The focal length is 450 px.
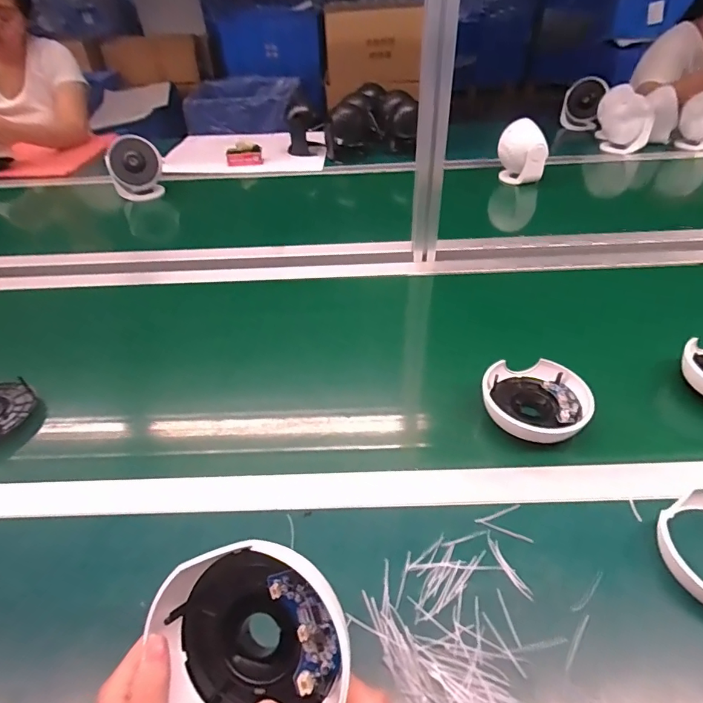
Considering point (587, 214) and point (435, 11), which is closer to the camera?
point (435, 11)

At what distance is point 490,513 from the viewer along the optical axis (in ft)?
1.460

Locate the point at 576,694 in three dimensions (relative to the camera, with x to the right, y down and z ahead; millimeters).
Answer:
(166, 253, 335)

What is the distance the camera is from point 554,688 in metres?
0.337

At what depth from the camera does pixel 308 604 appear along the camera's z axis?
260mm

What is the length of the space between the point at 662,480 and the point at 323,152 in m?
1.254

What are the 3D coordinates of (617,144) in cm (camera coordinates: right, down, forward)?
(74.1, -57.6, 126.3)

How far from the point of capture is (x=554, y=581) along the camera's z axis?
1.297 ft

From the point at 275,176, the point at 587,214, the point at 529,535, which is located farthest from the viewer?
the point at 587,214

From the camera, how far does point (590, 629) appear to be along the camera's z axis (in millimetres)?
367

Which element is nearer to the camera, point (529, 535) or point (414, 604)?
point (414, 604)

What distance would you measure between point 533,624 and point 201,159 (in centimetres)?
131.3

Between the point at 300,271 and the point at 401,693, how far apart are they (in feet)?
2.767

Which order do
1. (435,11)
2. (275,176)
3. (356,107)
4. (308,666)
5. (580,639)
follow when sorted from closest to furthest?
1. (308,666)
2. (580,639)
3. (435,11)
4. (356,107)
5. (275,176)

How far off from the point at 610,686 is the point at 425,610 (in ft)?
0.466

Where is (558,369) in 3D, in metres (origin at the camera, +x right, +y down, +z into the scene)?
(0.252, 0.022, 0.551)

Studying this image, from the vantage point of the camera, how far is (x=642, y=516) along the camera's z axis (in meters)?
0.438

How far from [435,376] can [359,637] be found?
80.3 centimetres

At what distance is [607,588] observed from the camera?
0.393 meters

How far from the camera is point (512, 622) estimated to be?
1.217 ft

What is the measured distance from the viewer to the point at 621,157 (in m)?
1.276

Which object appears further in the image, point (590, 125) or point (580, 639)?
point (590, 125)

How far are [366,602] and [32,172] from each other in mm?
1798
